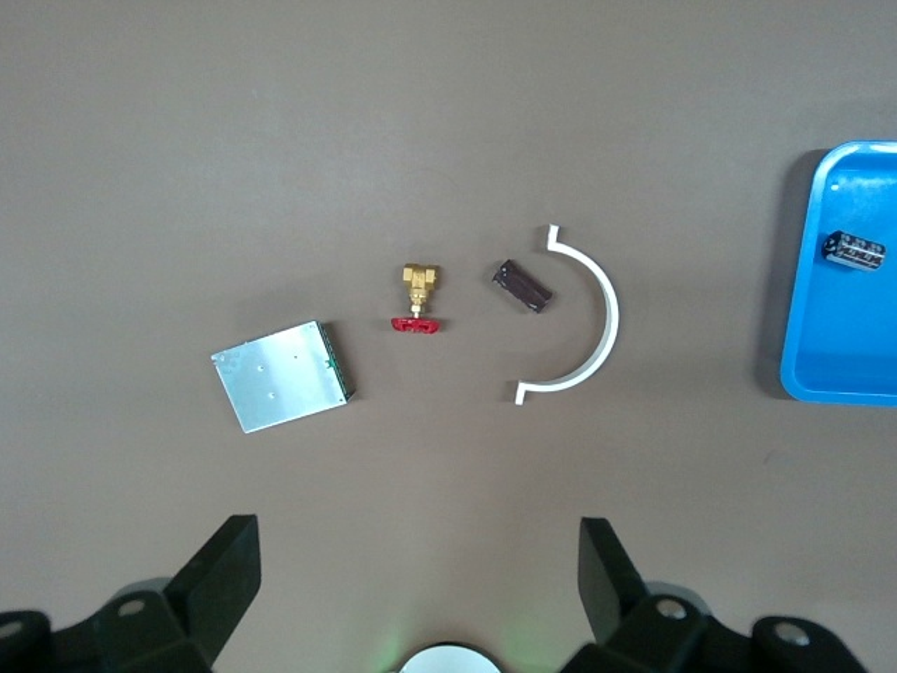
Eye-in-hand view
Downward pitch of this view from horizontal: 77°
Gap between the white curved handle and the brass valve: 4.5 inches
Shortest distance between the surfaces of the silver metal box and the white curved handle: 7.3 inches
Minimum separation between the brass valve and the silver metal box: 3.8 inches
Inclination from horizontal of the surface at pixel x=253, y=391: 1°
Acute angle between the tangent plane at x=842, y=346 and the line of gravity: 89°
